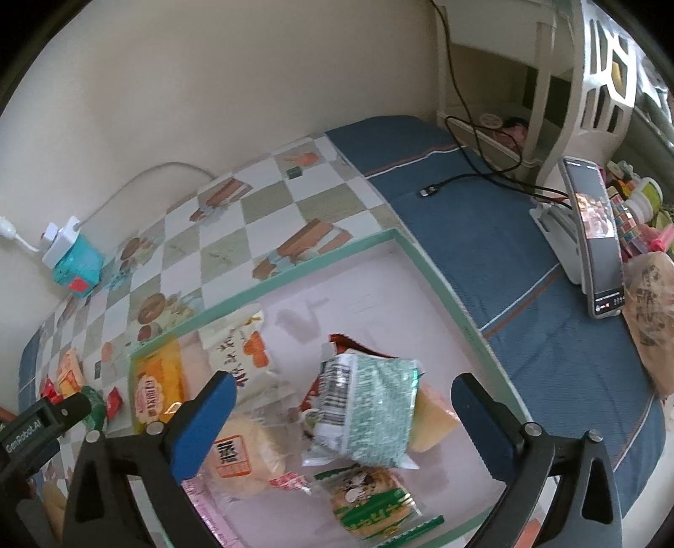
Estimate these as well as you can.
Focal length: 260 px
depth of the point at (x=281, y=80)
Report lengths in m. Format: JSON

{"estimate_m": 0.286}

Please estimate how far the point at (x=168, y=415) lies from the point at (x=497, y=327). Report lengths in m. Format: JSON

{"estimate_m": 0.274}

Which of these is closer to the viewer: the point at (x=497, y=327) or the point at (x=449, y=105)? Format: JSON

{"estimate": "point at (x=497, y=327)"}

Estimate the camera's range to the point at (x=533, y=305). Report lengths in m. Format: JSON

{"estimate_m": 0.191}

Not the pixel distance, the real one: how far is the point at (x=184, y=386) from the point at (x=170, y=277) (m)? Format: JSON

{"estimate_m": 0.158}

Which object, the point at (x=184, y=386) or the point at (x=168, y=415), has more distance to the camera? Format: JSON

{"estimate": "point at (x=184, y=386)"}

the camera and the point at (x=170, y=277) less than 0.5 m apart? Format: JSON

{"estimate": true}

